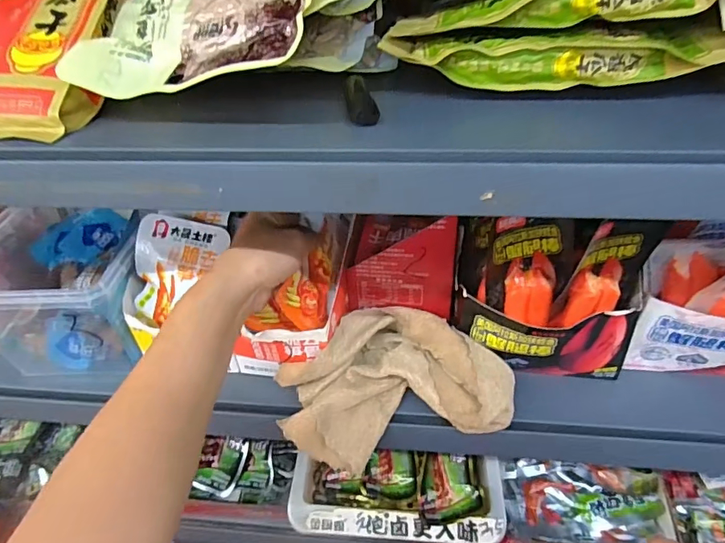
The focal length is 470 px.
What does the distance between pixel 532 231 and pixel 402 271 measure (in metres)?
0.123

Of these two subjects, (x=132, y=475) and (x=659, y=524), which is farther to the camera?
(x=659, y=524)

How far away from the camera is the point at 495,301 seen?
1.287 feet

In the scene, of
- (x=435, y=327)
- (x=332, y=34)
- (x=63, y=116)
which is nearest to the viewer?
(x=63, y=116)

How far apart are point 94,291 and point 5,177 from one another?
12.6cm

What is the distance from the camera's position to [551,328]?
382 mm

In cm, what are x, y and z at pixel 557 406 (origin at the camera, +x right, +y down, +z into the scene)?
(21.7, 15.1, 52.7)

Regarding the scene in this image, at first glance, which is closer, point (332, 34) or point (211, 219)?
point (332, 34)

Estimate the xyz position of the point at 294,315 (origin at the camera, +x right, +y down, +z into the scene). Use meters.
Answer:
(-0.058, 0.037, 0.401)

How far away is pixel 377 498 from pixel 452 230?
0.351 metres

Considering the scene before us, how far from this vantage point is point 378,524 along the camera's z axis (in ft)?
1.749

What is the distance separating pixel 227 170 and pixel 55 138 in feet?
0.391

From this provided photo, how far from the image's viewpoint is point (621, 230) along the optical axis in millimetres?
318

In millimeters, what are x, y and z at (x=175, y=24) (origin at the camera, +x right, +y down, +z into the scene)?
(-118, -156, 298)

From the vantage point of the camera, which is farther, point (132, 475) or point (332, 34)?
point (332, 34)

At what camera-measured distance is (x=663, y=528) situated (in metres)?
0.547

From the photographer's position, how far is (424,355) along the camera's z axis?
0.420 meters

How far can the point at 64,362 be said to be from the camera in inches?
18.38

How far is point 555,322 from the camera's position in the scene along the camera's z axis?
383 mm

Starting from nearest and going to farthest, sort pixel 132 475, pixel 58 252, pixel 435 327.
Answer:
1. pixel 132 475
2. pixel 435 327
3. pixel 58 252

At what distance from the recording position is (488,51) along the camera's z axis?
297mm

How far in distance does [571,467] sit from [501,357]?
26.5 centimetres

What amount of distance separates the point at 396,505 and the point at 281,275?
0.363m
